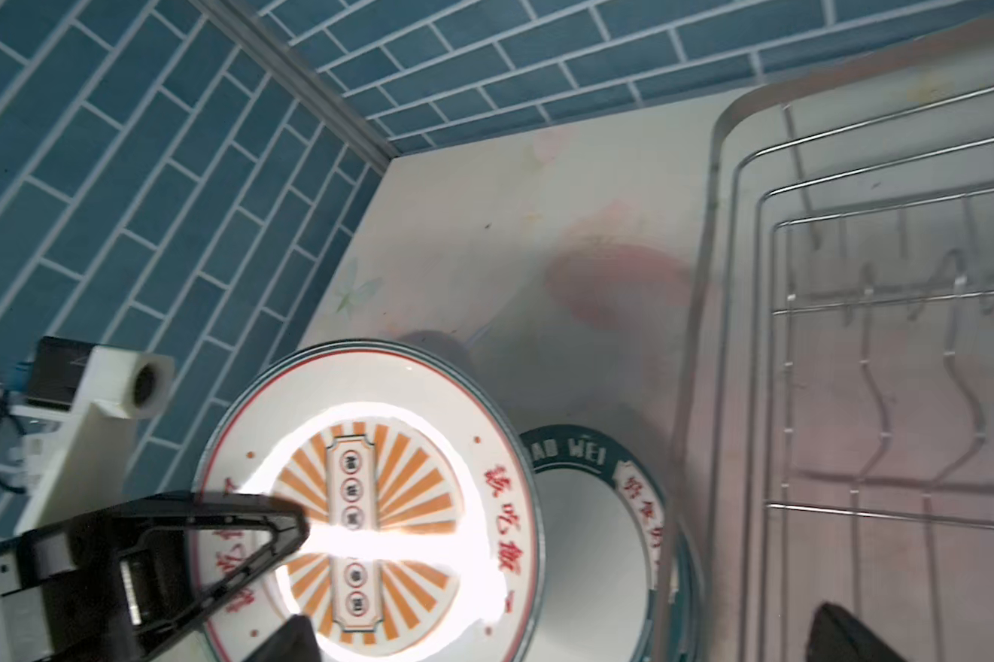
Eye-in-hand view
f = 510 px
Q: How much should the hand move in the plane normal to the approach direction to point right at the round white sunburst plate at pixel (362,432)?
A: left 89 mm / down 53 mm
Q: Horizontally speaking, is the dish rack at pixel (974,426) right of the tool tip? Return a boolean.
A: true
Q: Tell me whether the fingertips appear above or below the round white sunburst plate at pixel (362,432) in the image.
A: below
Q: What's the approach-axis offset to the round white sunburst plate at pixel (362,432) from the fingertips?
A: about 134 mm
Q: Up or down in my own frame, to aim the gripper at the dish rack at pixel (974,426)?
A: down
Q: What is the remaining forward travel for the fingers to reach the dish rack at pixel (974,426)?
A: about 149 mm
